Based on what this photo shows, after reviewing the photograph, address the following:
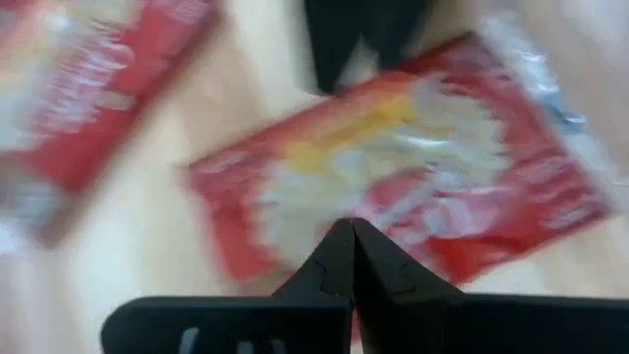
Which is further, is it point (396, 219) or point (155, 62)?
point (155, 62)

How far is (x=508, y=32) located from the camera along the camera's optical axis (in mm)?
157

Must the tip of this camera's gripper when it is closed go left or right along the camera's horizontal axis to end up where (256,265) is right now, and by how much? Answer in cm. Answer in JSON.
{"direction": "left", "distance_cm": 3.8}

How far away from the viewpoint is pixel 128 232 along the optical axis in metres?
0.151

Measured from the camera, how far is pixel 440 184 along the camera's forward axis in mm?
142

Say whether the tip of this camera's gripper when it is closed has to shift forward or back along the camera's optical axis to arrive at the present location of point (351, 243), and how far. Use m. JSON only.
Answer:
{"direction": "back", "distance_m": 0.025}

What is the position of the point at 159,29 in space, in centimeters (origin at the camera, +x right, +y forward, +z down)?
(-8.8, 17.6, -8.3)

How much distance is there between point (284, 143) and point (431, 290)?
10.9 cm

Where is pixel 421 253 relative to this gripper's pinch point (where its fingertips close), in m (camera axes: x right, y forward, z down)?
(0.033, 0.026, 0.013)

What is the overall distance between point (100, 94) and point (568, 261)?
0.778 ft

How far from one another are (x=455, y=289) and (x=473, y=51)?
0.137m

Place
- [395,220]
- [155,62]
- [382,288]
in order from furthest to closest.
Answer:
[155,62], [395,220], [382,288]

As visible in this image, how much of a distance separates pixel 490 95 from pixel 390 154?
0.183ft

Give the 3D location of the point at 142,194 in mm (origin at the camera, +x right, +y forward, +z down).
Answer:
(-87, 156, 8)

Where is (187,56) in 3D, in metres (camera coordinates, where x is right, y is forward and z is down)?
(-0.072, 0.174, -0.067)

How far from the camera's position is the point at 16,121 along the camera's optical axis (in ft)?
0.564

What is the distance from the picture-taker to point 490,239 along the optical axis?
13.4 cm

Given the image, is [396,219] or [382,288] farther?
[396,219]

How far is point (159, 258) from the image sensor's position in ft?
0.481

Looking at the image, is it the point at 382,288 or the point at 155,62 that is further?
the point at 155,62

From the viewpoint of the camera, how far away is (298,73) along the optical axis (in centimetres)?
16.4

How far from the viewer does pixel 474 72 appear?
15.4 cm

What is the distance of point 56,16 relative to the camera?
0.188m

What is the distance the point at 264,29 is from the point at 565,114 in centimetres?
15.4

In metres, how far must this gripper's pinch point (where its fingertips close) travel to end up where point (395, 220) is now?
0.038

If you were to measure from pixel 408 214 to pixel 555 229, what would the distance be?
0.198 ft

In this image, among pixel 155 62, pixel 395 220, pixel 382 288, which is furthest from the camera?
pixel 155 62
